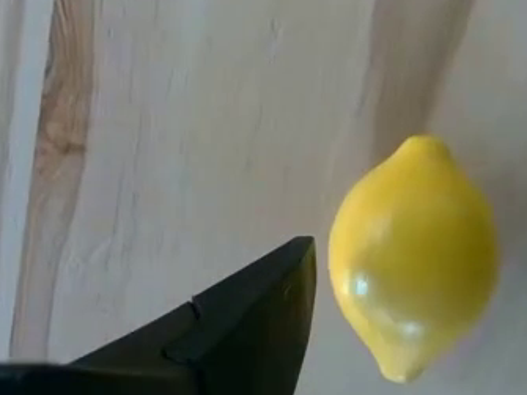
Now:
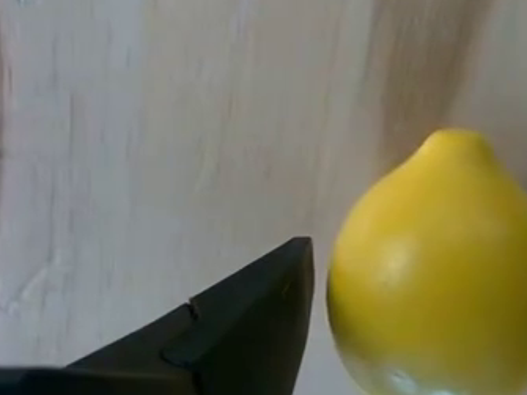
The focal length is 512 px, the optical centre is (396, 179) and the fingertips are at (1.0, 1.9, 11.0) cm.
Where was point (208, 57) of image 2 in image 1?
[245, 83]
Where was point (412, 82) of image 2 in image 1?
[397, 105]
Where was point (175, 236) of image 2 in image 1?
[213, 217]
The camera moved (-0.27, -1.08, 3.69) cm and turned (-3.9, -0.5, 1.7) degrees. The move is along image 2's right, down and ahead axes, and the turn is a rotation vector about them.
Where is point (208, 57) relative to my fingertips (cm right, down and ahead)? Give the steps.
Match in image 1: (245, 83)
Lens distortion: small
Without the rotation = (245, 83) rotated by (3.9, 0.5, -1.7) degrees = (244, 51)
Shift in x = 244 - 208 = 36 px
Pixels from centre = 244 - 396 = -152 px
Depth = (focal length · move right - pixels from centre · move ahead) / shift = (512 · (-0.27) - (-152) · 3.69) / 36 = (-138.24 - (-560.88)) / 36 = 422.64 / 36 = 11.7 cm
Right of the camera = (x - centre x) · depth / focal length = (208 - 396) · 11.7 / 512 = -4.3 cm
Down from the camera = (y - centre y) · depth / focal length = (57 - 179) · 11.7 / 512 = -2.8 cm
From the fingertips = (right, down, depth) - fingertips = (-4.3, -2.8, 11.7) - (1.0, 1.9, 11.0) = (-5.3, -4.7, 0.7) cm
If I closed now, would that point be between the fingertips? no
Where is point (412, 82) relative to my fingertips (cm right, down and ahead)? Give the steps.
Match in image 1: (397, 105)
Lens distortion: small
Without the rotation = (397, 105) rotated by (3.9, 0.5, -1.7) degrees = (399, 69)
Shift in x = 399 - 412 = -13 px
Pixels from centre = 399 - 396 = 3 px
Depth = (focal length · move right - pixels from centre · move ahead) / shift = (512 · (-0.27) - 3 · 3.69) / (-13) = (-138.24 - 11.07) / (-13) = -149.31 / (-13) = 11.5 cm
Right of the camera = (x - centre x) · depth / focal length = (412 - 396) · 11.5 / 512 = 0.4 cm
Down from the camera = (y - centre y) · depth / focal length = (82 - 179) · 11.5 / 512 = -2.2 cm
From the fingertips = (right, down, depth) - fingertips = (0.4, -2.2, 11.5) - (1.0, 1.9, 11.0) = (-0.6, -4.1, 0.5) cm
If I closed now, would that point be between the fingertips? no
